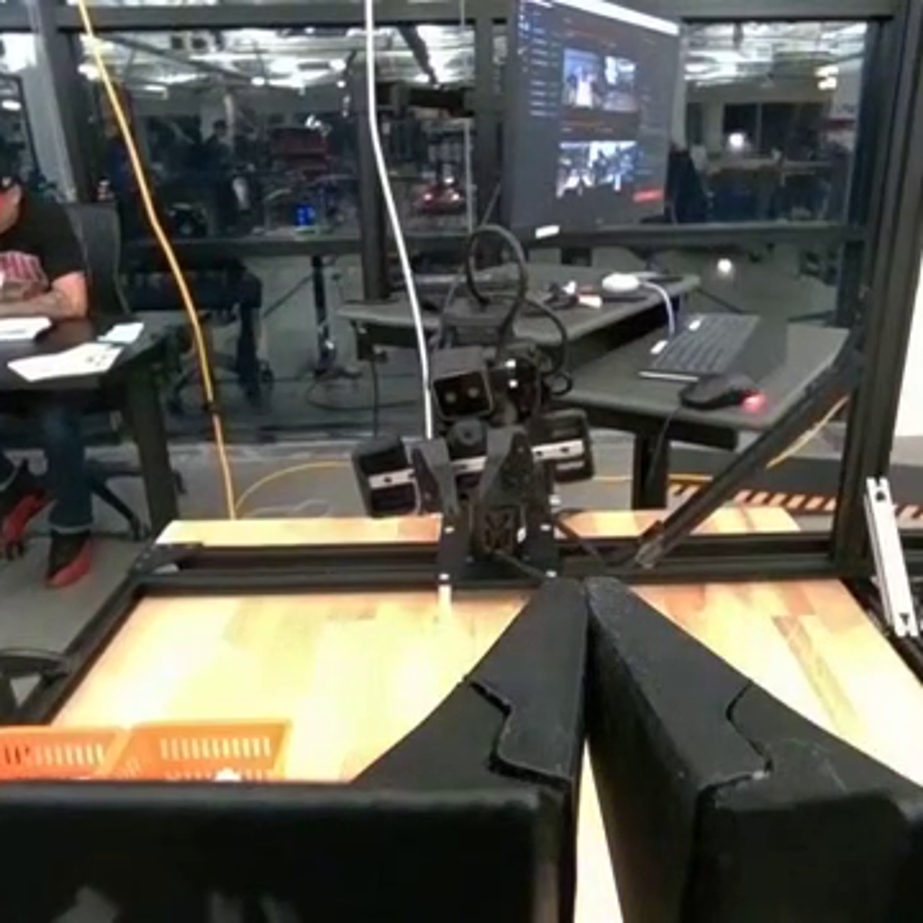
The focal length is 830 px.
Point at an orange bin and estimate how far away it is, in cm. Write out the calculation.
Pixel: (167, 752)
Edge pixels: (116, 751), (280, 751)
Span in pixels = 280 - 116 = 164 px
Real span ≈ 10.8 cm
Distance = focal length × real span / span in pixels = 830 × 10.8 / 164 = 54.7 cm
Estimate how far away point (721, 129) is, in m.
3.209
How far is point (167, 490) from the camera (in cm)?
228.5
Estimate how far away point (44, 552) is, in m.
2.676
